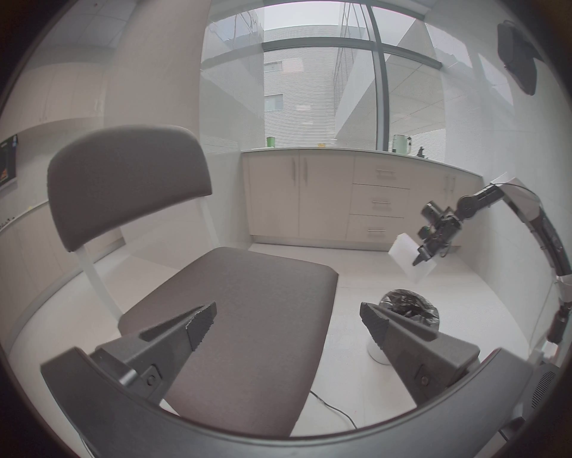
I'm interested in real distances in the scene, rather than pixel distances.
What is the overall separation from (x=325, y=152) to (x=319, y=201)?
0.34 meters

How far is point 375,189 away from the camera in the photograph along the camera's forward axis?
3.185 ft

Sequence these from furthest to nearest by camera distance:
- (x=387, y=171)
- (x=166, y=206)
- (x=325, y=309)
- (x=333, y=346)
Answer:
(x=387, y=171) → (x=333, y=346) → (x=166, y=206) → (x=325, y=309)

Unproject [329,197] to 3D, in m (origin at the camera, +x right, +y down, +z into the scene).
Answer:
(0.315, -0.221, 1.061)

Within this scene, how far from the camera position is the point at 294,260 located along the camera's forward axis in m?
0.39

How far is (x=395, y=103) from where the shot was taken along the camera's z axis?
102.2 centimetres

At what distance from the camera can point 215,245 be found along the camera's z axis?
0.46 meters

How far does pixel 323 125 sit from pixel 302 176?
0.78 m

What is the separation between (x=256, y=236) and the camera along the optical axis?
1.33 meters

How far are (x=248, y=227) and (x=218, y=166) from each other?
1.922 feet

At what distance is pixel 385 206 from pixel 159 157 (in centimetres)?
124.8

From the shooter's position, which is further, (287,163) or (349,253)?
(349,253)

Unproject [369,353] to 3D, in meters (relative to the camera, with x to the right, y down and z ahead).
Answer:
(0.349, 0.520, 0.483)

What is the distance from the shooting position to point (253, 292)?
0.28 meters

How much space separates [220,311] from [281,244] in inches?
43.76

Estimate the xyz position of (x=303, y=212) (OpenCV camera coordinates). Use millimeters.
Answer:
(131, -121, 1143)

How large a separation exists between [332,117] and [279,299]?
1.68m

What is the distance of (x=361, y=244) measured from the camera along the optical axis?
120.1 centimetres

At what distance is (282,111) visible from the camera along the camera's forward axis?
134.2 centimetres

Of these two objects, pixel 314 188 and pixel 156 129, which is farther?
pixel 314 188

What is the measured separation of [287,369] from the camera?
15.1 centimetres

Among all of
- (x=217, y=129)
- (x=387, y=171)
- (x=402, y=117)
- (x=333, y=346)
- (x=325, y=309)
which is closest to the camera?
(x=325, y=309)

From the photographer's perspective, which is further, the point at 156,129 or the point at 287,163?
the point at 287,163
